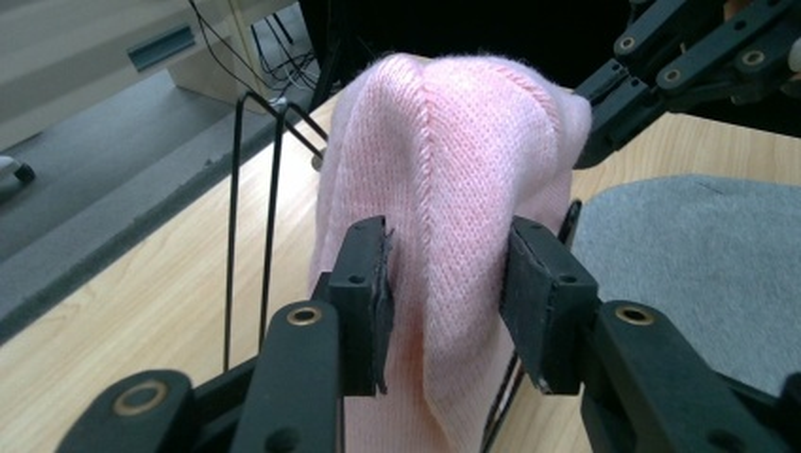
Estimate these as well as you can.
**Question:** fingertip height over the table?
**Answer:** I'd estimate 18.1 cm.

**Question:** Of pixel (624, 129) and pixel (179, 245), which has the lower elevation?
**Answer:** Pixel (179, 245) is lower.

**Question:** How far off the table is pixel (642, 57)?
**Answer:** It's 18.6 cm up.

